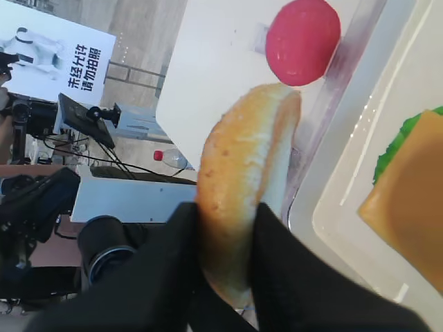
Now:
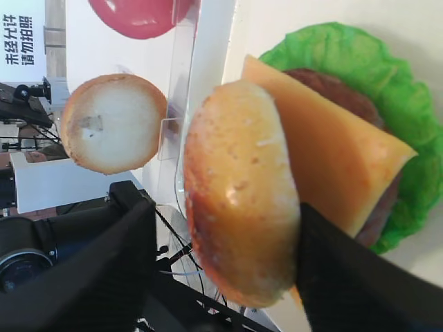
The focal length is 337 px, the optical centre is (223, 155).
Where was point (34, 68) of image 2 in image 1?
[91, 94]
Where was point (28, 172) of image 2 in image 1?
[92, 184]
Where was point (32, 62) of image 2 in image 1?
[90, 89]
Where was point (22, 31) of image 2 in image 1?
[89, 61]
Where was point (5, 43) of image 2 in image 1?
[72, 68]
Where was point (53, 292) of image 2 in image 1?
on the gripper
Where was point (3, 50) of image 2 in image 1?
[68, 74]
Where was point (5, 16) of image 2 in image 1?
[78, 46]
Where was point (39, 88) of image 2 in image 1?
[110, 113]
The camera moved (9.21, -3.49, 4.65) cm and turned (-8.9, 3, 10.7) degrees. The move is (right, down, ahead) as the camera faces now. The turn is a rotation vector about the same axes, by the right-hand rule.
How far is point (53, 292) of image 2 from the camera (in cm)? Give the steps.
In image 1: it moves with the camera, so can't triangulate
Depth by eye ≈ 6.6 cm
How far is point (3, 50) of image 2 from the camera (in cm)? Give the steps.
In image 1: (68, 74)
Lens distortion: small
Corrected for the turn = (68, 74) rotated by (8.9, -3, -10.7) degrees = (20, 48)
Shift in x = 20 − 3 = 17 px
Pixels from centre = 20 − 223 = -203 px
Depth = (focal length × move right − pixels from centre × move ahead) ÷ shift = (337 × 9.21 − (-203) × 4.65) ÷ 17 = (3103.77 − (-943.95)) ÷ 17 = 4047.72 ÷ 17 = 238.1 cm
